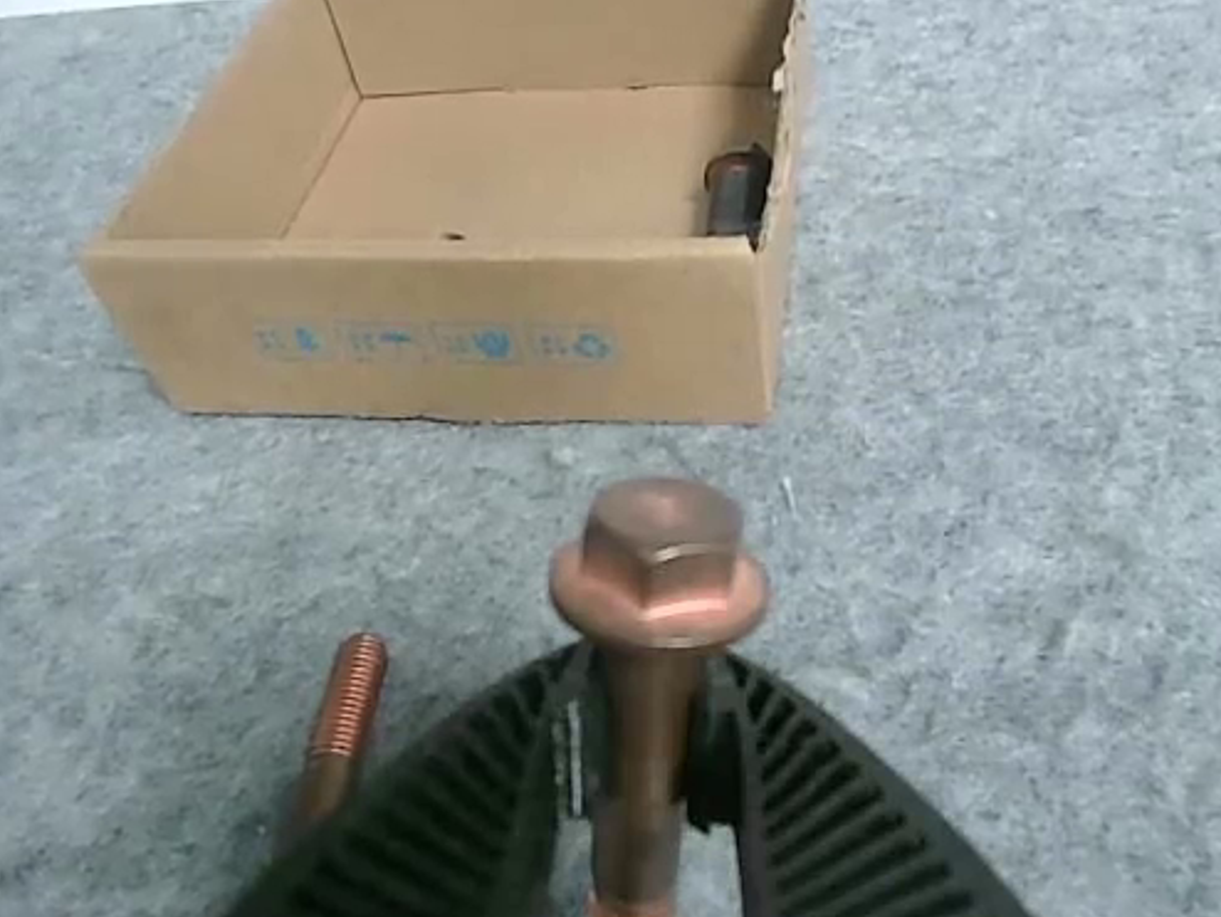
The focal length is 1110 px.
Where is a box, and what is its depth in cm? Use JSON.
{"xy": [426, 206], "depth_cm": 32.9}
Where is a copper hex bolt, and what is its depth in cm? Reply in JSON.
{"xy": [663, 584], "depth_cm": 10.9}
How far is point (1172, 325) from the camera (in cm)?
26.8
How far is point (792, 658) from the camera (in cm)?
21.7
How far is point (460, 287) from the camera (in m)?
0.236
